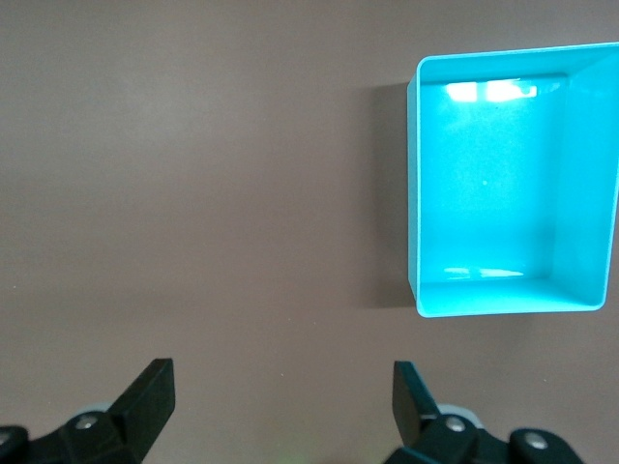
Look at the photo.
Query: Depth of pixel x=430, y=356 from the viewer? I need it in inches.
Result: About 24.1 in
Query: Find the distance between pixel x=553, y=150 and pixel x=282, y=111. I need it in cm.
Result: About 39.3 cm
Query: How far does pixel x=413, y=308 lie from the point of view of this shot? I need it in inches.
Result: About 23.5 in
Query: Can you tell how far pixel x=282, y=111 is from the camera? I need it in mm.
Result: About 540 mm
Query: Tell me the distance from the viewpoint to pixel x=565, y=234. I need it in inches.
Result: About 21.0 in
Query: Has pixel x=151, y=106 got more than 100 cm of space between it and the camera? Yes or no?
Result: No
